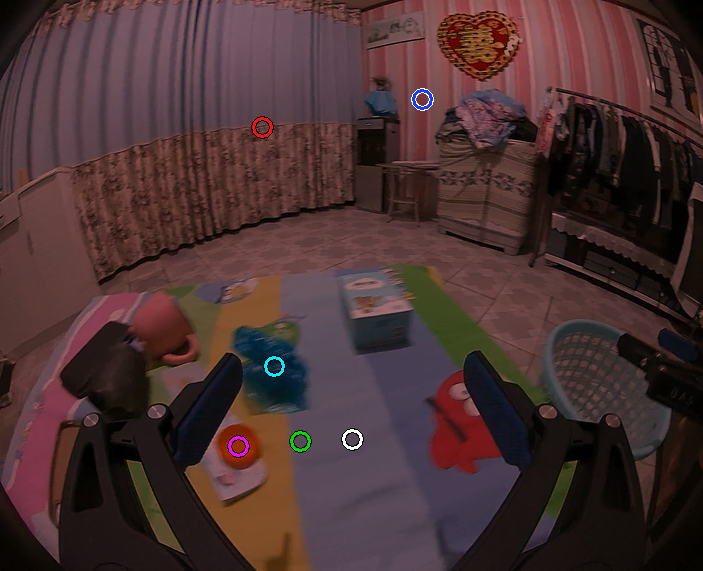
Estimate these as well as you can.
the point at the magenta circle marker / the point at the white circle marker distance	10.2 centimetres
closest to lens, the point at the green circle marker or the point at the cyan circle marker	The point at the green circle marker
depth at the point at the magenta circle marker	19.1 centimetres
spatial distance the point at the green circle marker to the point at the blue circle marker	294.0 centimetres
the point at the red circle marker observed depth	210.8 centimetres
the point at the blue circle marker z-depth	225.4 centimetres
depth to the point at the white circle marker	21.0 centimetres
